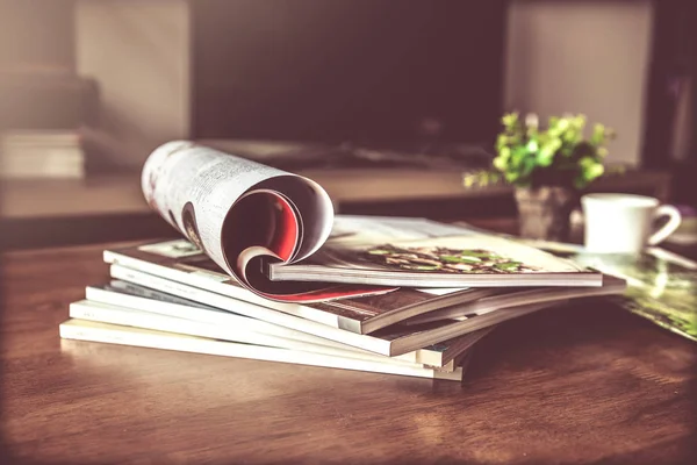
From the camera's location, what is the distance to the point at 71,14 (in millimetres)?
2523

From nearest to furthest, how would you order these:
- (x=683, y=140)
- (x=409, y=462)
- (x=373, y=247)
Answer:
(x=409, y=462) < (x=373, y=247) < (x=683, y=140)

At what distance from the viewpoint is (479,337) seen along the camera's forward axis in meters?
0.57

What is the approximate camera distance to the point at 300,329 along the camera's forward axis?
545mm

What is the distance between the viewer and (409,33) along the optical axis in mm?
2873

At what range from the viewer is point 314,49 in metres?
2.75

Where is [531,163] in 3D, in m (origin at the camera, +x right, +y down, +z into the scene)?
(0.24, -0.09, 1.01)

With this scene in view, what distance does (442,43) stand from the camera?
293 cm

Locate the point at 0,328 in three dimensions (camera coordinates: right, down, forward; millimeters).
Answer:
(-310, 85, 680)

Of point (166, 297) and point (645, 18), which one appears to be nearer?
point (166, 297)

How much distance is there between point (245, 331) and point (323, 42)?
2301mm

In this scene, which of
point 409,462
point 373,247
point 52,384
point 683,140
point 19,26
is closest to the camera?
point 409,462

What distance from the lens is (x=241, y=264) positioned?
22.0 inches

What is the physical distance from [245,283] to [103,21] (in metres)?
2.27

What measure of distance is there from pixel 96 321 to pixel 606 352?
0.42 m

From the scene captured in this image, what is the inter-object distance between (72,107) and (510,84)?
71.9 inches

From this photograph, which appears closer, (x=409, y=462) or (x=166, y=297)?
(x=409, y=462)

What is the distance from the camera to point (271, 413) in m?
0.49

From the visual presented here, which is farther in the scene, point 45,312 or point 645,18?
point 645,18

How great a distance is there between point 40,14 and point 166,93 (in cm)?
47

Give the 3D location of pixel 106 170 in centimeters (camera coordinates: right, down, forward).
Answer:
(-81, -21, 255)

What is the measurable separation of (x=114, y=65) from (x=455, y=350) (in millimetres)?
2330

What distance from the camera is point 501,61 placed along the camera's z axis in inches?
119
